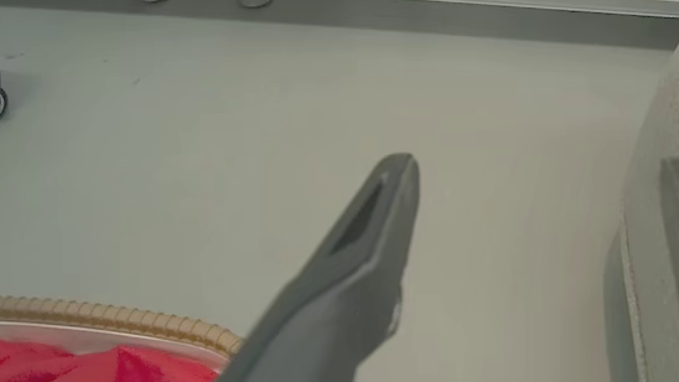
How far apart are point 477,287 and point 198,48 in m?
0.397

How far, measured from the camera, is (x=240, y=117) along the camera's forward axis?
2.038 feet

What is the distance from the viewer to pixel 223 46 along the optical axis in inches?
26.92

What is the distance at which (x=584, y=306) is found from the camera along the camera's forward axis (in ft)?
1.469

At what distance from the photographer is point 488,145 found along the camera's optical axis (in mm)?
553

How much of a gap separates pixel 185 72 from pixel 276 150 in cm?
15.0

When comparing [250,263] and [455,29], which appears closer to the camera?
[250,263]

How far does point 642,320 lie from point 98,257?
42.5 cm

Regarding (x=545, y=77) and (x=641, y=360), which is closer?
(x=641, y=360)

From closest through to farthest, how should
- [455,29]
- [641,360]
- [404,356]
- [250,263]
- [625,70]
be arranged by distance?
[641,360] < [404,356] < [250,263] < [625,70] < [455,29]

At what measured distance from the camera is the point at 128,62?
0.689m

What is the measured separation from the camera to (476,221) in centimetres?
50.8

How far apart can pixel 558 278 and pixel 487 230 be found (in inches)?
2.82

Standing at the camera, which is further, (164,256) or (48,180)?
(48,180)

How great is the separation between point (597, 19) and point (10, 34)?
0.639 meters

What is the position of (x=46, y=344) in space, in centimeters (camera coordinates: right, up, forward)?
(-14.2, -7.5, 36.3)

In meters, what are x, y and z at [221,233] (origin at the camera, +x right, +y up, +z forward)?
(-0.091, -0.034, 0.546)

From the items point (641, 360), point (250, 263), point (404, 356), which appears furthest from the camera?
point (250, 263)

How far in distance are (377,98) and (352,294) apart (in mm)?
532

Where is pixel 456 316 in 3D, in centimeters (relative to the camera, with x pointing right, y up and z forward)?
(8.8, -9.6, 46.5)

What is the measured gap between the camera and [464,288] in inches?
18.76

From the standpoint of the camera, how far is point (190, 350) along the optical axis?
338 mm

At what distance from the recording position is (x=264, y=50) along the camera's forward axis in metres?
0.673
